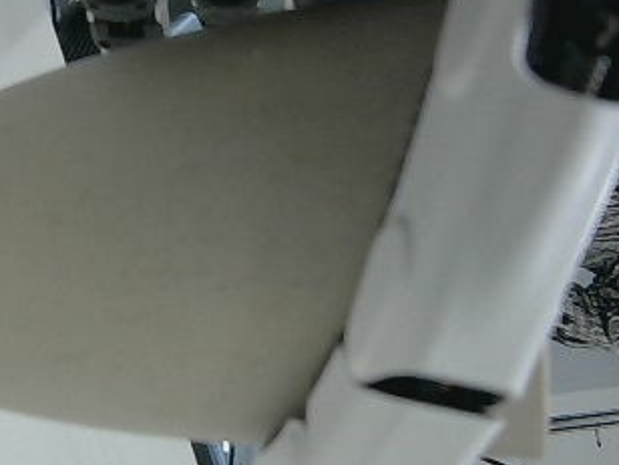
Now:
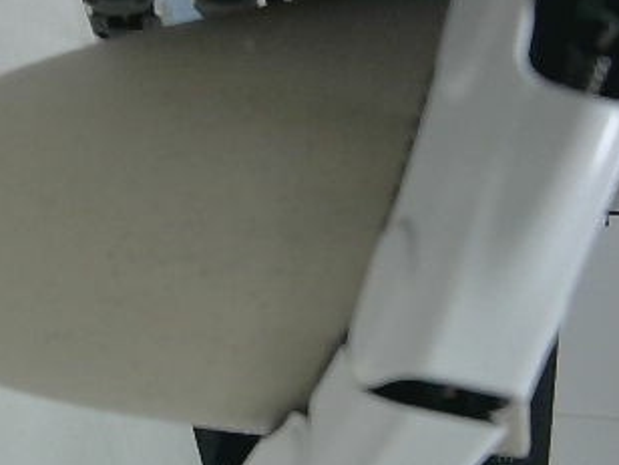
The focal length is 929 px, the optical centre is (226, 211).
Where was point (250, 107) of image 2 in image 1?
moved
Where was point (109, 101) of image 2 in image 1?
moved
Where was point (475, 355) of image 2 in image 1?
moved
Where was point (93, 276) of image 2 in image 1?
moved
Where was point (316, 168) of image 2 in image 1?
moved
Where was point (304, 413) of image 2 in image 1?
on the gripper
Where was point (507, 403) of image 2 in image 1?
on the gripper
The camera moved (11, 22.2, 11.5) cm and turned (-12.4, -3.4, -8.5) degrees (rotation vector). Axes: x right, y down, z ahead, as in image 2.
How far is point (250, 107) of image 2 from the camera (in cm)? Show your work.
Match in image 1: it moved, so can't triangulate
Depth by eye ≈ 11.2 cm
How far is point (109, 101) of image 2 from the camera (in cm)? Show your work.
Match in image 1: it moved, so can't triangulate
Depth by eye ≈ 12.3 cm
